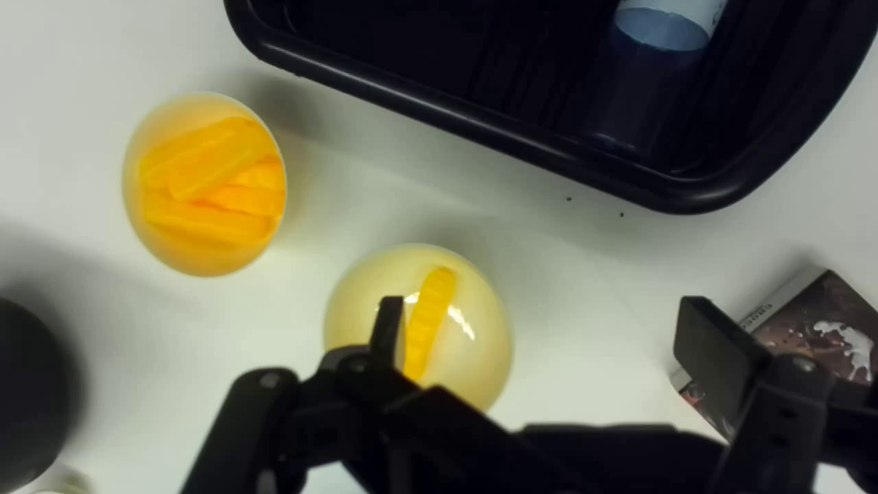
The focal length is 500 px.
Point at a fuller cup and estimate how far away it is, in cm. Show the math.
Position in the image: (178, 123)
Opposite edges: (204, 93), (204, 276)
Size in the image = 276 - 93 = 183 px
Actual size ~ 8.4 cm
Distance from the camera = focal length * actual size / size in the image = 500 * 8.4 / 183 = 23.0 cm
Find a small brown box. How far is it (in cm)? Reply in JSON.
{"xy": [830, 329], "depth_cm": 20.2}
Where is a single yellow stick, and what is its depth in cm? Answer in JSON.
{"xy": [432, 302], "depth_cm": 21.8}
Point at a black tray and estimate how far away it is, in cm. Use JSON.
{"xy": [439, 112], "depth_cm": 20.3}
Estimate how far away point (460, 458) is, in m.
0.081
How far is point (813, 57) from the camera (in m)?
0.178
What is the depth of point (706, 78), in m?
0.202
